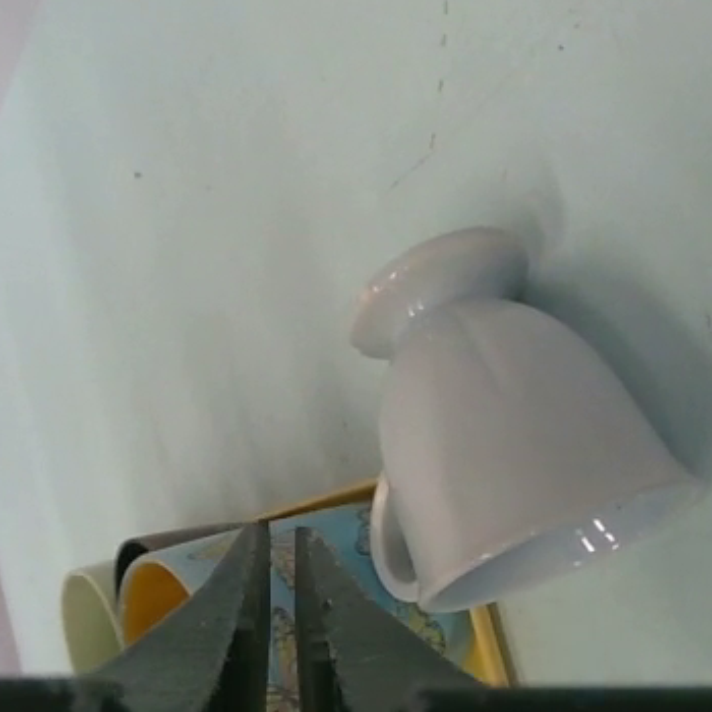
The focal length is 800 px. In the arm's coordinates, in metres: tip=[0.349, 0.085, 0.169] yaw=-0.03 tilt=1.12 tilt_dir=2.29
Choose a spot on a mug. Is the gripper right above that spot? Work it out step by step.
Mug: pixel (149, 588)
Where the gripper would land: (566, 482)
Gap right in the image ≈ -0.146 m
Gap up in the image ≈ -0.058 m
Image right, in the arm's axes = (cos(yaw), sin(yaw)) = (cos(-0.03), sin(-0.03)) = (1.000, -0.030)
Image up, in the arm's axes = (-sin(yaw), cos(yaw)) = (0.030, 1.000)
Move = gap right · image right + gap up · image up = -0.146 · (1.000, -0.030) + (-0.058) · (0.030, 1.000) = (-0.148, -0.054) m
Target = tip + move = (0.349, 0.085) + (-0.148, -0.054) = (0.201, 0.031) m
Length of the move = √((-0.148)² + (-0.054)²) = 0.158 m
Lined up (within 0.02 m)? 0.158 ≥ 0.02, so no
